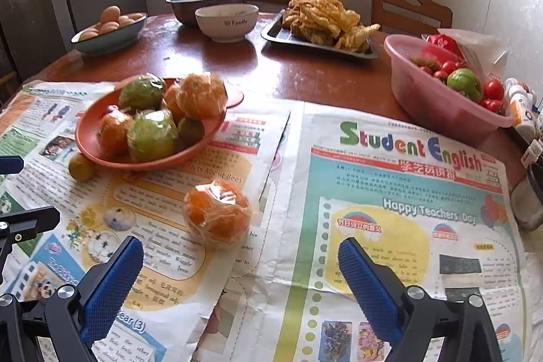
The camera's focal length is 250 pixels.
gripper aperture needed for the wrapped orange? Roughly is fine. Say it as you would aloud. Answer: Four centimetres
How far off is the loose kiwi from whoever took this picture? Roughly is fine. Say it as you would aloud. Answer: Eighteen centimetres
The orange-red plate vs the wrapped orange, which is nearer the lens? Answer: The wrapped orange
